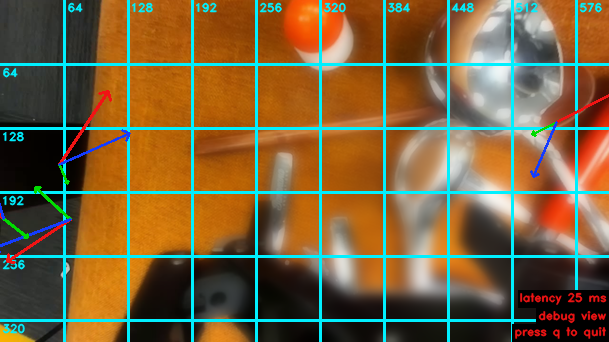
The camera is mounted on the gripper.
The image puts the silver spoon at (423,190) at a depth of 18.7 centimetres.
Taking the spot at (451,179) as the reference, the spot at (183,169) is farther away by 6.5 centimetres.
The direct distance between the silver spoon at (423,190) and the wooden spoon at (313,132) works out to 7.2 centimetres.
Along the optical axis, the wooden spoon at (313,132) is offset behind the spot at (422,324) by 12.8 centimetres.
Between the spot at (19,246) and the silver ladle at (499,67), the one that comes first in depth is the silver ladle at (499,67).
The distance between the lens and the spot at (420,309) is 9.0 centimetres.
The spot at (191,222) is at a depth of 25.1 centimetres.
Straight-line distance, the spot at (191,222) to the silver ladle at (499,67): 21.0 centimetres.
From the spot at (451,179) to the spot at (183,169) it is 17.6 centimetres.
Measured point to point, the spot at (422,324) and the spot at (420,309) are 0.5 centimetres apart.
